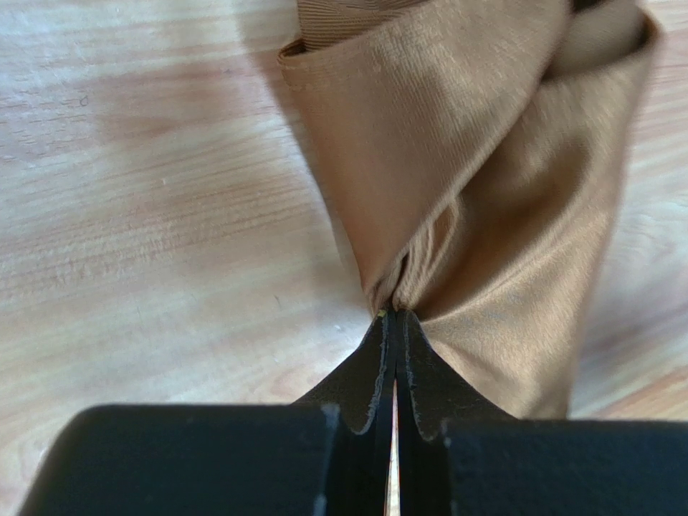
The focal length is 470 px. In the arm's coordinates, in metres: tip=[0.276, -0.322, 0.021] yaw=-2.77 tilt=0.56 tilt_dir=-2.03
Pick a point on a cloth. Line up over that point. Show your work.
Cloth: at (466, 95)
Where the gripper would land: (385, 307)
Gap right in the picture ≈ 0.021 m
Gap up in the picture ≈ 0.068 m
Picture right, in the arm's axes = (cos(yaw), sin(yaw)) = (cos(-2.77), sin(-2.77)) = (-0.932, -0.363)
Picture up, in the arm's axes = (-sin(yaw), cos(yaw)) = (0.363, -0.932)
Move = gap right · picture right + gap up · picture up = 0.021 · (-0.932, -0.363) + 0.068 · (0.363, -0.932) = (0.005, -0.071) m
Target = tip + move = (0.276, -0.322) + (0.005, -0.071) = (0.281, -0.393) m
Length of the move = √(0.005² + (-0.071)²) = 0.071 m
Lined up before moving (within 0.02 m)? 0.071 ≥ 0.02, so no
